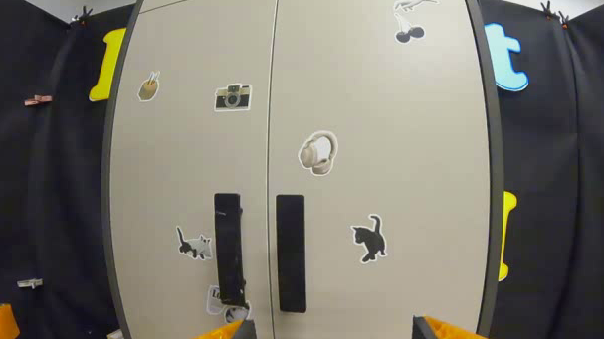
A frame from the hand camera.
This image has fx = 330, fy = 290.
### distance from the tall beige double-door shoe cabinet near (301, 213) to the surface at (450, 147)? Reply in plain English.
The straight-line distance between the tall beige double-door shoe cabinet near (301, 213) and the surface at (450, 147) is 182 mm.

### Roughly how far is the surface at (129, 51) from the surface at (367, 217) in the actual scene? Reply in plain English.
In the real scene, the surface at (129, 51) and the surface at (367, 217) are separated by 478 mm, point to point.

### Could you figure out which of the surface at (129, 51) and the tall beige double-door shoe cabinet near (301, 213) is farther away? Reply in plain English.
Comparing the surface at (129, 51) with the tall beige double-door shoe cabinet near (301, 213), the object at greater depth is the surface at (129, 51).

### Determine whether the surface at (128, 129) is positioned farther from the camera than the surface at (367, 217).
yes

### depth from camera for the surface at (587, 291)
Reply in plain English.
The depth of the surface at (587, 291) is 520 mm.

